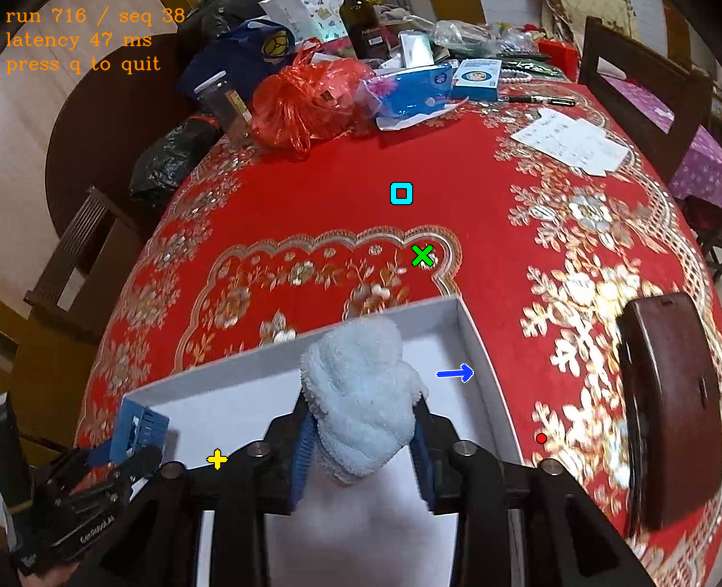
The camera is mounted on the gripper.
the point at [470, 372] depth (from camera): 0.173 m
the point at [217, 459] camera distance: 0.191 m
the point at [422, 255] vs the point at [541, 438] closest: The point at [541, 438]
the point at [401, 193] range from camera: 0.291 m
